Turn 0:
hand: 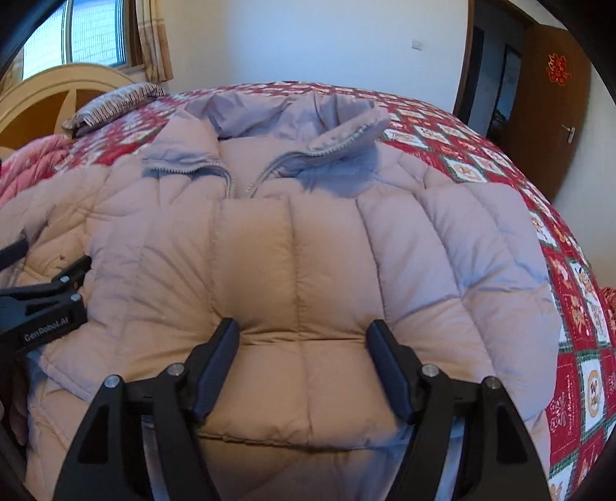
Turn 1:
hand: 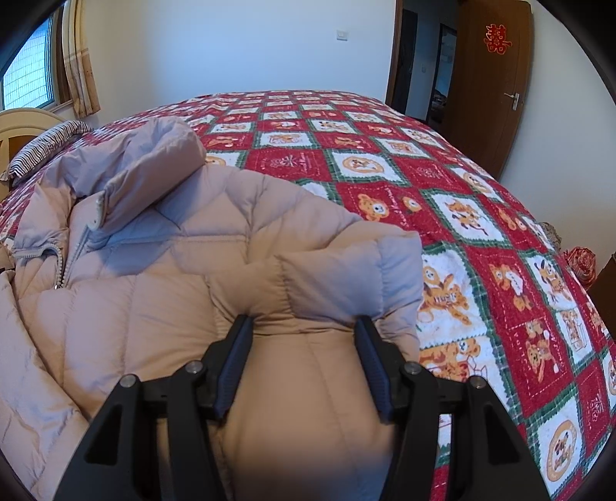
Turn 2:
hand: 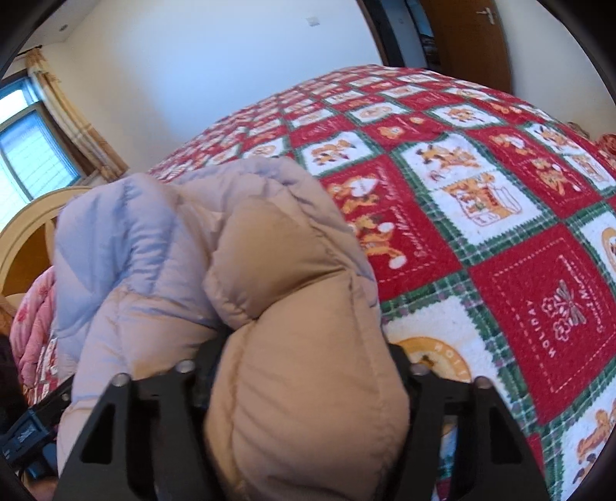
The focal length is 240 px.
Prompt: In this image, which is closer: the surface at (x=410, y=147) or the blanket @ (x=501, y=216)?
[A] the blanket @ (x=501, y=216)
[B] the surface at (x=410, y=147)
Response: [A]

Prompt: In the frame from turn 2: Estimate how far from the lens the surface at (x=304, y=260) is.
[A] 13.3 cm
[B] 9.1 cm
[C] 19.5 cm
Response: [B]

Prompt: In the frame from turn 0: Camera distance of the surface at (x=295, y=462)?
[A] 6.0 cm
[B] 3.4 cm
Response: [A]

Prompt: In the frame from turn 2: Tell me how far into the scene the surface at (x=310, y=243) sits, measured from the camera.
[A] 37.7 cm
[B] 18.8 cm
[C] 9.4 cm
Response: [C]

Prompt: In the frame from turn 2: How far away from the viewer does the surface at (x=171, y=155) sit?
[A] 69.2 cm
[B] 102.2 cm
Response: [B]

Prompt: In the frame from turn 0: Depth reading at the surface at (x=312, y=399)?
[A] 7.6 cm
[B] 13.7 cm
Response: [A]

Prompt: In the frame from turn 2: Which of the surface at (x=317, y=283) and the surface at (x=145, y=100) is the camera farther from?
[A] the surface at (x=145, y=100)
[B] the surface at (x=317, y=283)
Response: [A]

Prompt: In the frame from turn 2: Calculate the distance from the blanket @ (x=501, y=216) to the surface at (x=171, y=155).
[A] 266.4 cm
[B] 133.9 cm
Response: [B]

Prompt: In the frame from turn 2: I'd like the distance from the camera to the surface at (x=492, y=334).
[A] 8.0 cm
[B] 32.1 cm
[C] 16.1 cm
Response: [A]

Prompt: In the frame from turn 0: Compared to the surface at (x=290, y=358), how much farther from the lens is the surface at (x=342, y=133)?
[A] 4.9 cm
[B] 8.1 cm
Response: [B]

